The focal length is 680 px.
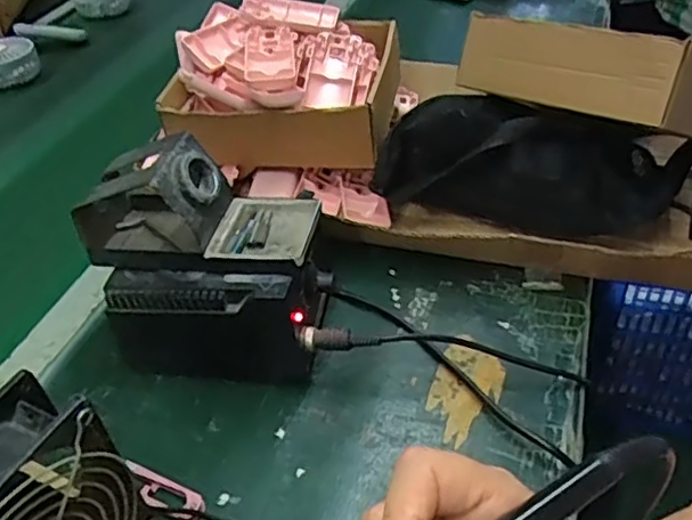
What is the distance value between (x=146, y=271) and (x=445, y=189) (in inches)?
10.90

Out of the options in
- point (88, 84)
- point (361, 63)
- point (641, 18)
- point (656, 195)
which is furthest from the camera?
point (641, 18)

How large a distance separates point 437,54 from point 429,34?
0.05 metres

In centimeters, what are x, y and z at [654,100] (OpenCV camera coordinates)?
(24.2, -12.5, 52.9)

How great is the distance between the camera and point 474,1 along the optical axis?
1.14 metres

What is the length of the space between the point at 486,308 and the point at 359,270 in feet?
0.39

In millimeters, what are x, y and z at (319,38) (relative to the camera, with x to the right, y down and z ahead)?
(-25, -214, 654)

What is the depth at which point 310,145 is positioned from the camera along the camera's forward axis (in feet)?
2.10

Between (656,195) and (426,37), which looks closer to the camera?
(656,195)

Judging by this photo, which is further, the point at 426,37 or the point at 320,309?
the point at 426,37

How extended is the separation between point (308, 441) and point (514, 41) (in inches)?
15.39

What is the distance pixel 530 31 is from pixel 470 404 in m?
0.33

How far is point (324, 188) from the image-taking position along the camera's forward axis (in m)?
0.69

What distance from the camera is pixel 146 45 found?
1220 mm

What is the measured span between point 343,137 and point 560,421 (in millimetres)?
312

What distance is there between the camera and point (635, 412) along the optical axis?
4.216 feet

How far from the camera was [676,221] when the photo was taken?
624 millimetres

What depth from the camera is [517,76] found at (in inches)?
24.20

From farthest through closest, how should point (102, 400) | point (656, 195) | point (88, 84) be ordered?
point (88, 84) → point (656, 195) → point (102, 400)

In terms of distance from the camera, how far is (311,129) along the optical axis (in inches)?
24.76

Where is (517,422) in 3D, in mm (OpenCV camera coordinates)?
(120, 114, 477)

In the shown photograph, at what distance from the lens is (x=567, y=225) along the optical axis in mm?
603

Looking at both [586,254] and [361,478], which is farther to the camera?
[586,254]
